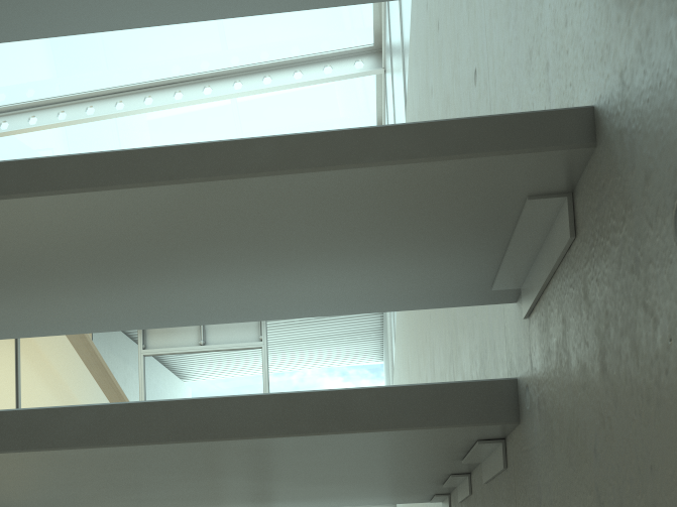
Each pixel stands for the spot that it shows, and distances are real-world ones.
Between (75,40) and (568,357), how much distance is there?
807cm

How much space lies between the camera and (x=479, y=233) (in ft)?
3.38

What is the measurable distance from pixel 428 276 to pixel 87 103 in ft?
28.2

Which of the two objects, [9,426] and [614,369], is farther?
[9,426]

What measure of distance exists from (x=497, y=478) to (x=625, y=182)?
2.90 feet

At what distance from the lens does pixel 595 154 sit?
849 millimetres

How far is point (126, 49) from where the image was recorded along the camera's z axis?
8581mm

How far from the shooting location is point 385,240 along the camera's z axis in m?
1.03

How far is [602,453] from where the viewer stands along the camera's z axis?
805 millimetres

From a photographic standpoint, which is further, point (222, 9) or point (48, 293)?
point (48, 293)

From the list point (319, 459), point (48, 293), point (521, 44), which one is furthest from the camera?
point (319, 459)

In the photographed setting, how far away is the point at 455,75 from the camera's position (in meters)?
2.10

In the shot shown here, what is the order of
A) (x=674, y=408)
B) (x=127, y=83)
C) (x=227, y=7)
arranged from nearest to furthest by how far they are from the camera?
(x=674, y=408), (x=227, y=7), (x=127, y=83)

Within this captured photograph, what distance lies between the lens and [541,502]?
1.11 m

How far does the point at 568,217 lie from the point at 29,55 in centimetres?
828

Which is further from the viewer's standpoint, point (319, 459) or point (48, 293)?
point (319, 459)

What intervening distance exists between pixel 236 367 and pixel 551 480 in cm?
1262

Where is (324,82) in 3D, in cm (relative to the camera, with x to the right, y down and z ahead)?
(-15, -160, 916)

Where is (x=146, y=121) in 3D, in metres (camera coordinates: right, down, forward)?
(-2.07, -1.36, 9.83)

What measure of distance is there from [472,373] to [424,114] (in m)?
1.48

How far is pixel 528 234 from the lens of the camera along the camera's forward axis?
1.03m

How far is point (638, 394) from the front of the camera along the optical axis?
70 centimetres

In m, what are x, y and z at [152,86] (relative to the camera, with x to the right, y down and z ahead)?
(-1.85, -1.59, 9.18)
